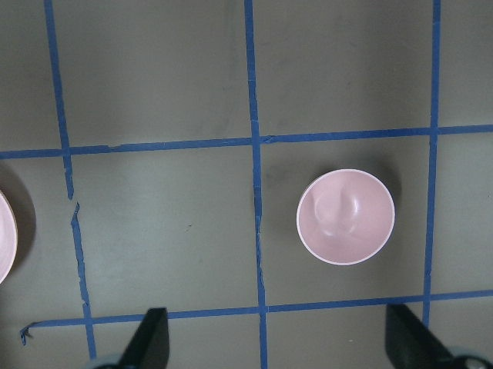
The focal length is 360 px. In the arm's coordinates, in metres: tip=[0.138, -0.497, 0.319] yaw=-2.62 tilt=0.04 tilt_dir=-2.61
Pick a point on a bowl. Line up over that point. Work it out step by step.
Bowl: at (347, 211)
Where the gripper would land: (248, 204)
Error right in the picture ≈ 0.131 m
Error up in the picture ≈ -0.013 m
Picture right, in the arm's axes = (cos(yaw), sin(yaw)) = (cos(-2.62), sin(-2.62)) = (-0.867, -0.498)
Picture up, in the arm's axes = (-sin(yaw), cos(yaw)) = (0.498, -0.867)
Move = error right · picture right + error up · picture up = 0.131 · (-0.867, -0.498) + (-0.013) · (0.498, -0.867) = (-0.120, -0.054) m
Target = tip + move = (0.138, -0.497) + (-0.120, -0.054) = (0.018, -0.551) m
Distance to move = √((-0.120)² + (-0.054)²) = 0.132 m
Lined up before moving (within 0.02 m)? 0.132 ≥ 0.02, so no
